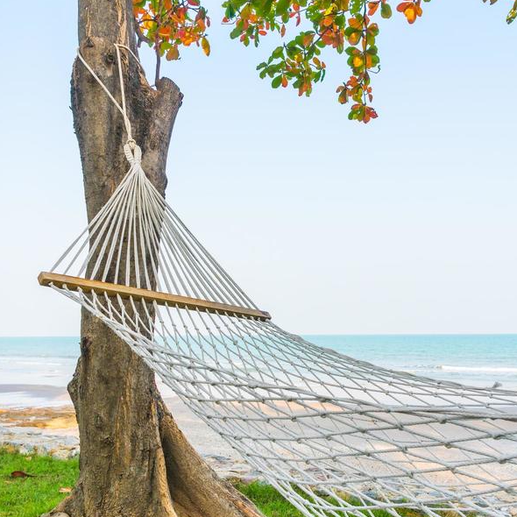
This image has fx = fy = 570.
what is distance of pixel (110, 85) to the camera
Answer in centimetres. 249.4 cm.
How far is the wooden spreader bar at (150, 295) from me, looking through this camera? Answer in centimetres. Estimated at 210.3 cm.
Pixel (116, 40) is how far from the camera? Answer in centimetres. Looks like 250.3 cm.
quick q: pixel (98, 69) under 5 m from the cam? yes
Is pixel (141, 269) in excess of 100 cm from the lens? yes
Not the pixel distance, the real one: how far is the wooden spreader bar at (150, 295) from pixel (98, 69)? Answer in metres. 1.094 m
